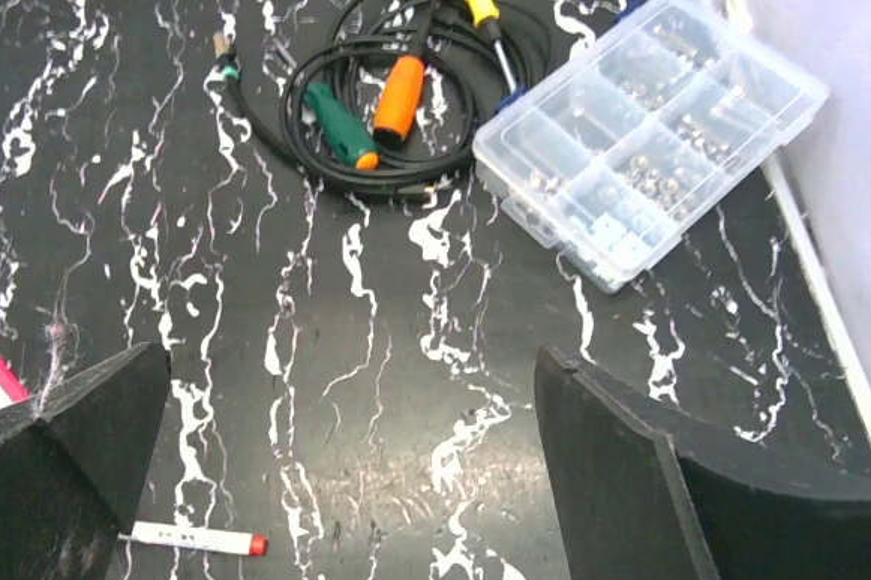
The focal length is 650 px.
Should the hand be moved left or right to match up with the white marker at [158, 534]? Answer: The answer is left.
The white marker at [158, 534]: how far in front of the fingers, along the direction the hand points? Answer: Close to 4.6 centimetres.
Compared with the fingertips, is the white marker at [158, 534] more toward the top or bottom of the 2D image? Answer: The white marker at [158, 534] is nearer the bottom of the 2D image than the fingertips.
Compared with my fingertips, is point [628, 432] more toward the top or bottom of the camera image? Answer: Point [628, 432] is closer to the bottom edge than the fingertips.
